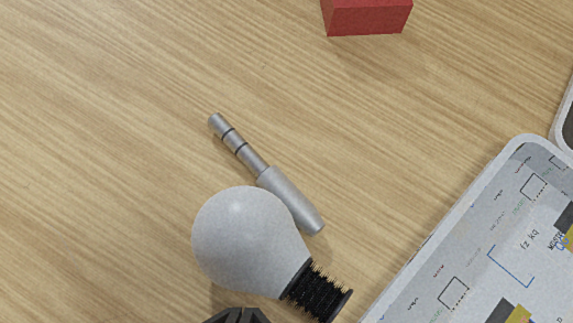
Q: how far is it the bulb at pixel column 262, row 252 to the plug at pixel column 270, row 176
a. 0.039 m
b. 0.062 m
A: a
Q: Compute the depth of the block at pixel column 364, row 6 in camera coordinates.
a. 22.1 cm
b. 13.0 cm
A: a
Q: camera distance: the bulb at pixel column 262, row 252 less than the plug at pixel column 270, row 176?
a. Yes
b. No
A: a
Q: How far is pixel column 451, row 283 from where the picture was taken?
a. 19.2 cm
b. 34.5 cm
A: a
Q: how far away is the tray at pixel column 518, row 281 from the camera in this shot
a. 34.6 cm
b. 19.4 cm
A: b
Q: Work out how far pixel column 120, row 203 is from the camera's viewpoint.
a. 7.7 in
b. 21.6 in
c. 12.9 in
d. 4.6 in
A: a
